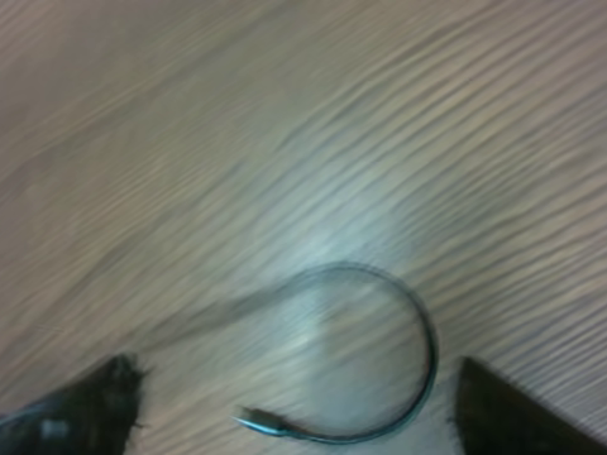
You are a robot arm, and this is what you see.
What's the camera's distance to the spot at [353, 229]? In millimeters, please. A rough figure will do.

269

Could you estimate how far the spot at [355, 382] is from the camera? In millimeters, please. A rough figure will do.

258

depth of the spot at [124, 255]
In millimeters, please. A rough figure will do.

296

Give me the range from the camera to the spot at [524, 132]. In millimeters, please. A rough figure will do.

256

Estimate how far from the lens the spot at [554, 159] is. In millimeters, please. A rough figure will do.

251

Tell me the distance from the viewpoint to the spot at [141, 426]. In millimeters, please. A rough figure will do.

281

